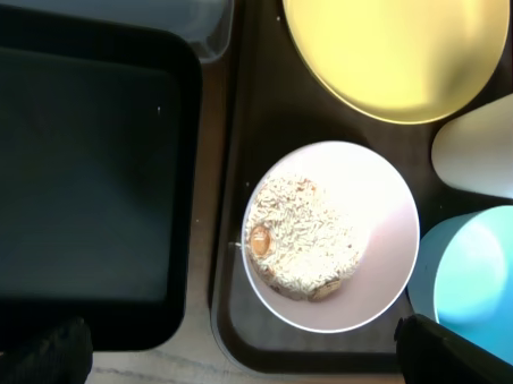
Is the separation between the black tray at (39, 103) and the tool tip below 10cm? No.
From the tips of the fingers, how far is it to the dark brown serving tray at (291, 114), in cm? Leave out the unit. 20.2
How far sideways must you move the gripper to be aligned with the white bowl at (361, 181), in cm? Leave out the unit. Count right as positive. +8.4
whats the distance gripper tips -> the light blue bowl at (490, 283)
Give it in cm. Leave out the unit. 29.4
Question for the scene: gripper goes 30cm ahead in its facing direction — is the white bowl at (361, 181) still beyond it? No.
